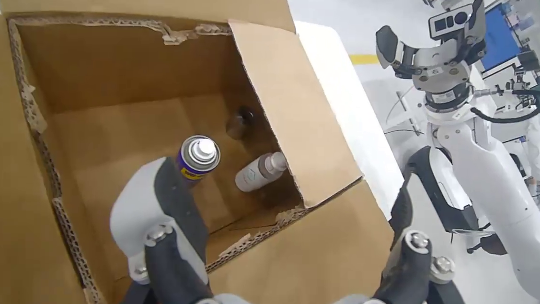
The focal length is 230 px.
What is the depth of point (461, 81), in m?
0.310
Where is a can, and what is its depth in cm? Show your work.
Position in the image: (198, 157)
Edge pixels: (185, 140), (209, 172)
Size in the image = √((209 − 185)² + (172 − 140)²) = 40 px
True size ≈ 4.5 cm
Depth = focal length × true size / size in the image = 230 × 4.5 / 40 = 25.9 cm
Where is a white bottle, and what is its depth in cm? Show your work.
Position in the image: (257, 173)
Edge pixels: (255, 159), (267, 184)
Size in the image = √((267 − 255)² + (184 − 159)²) = 28 px
True size ≈ 3.7 cm
Depth = focal length × true size / size in the image = 230 × 3.7 / 28 = 30.4 cm
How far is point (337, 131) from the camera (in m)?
0.320
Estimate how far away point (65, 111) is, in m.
0.272
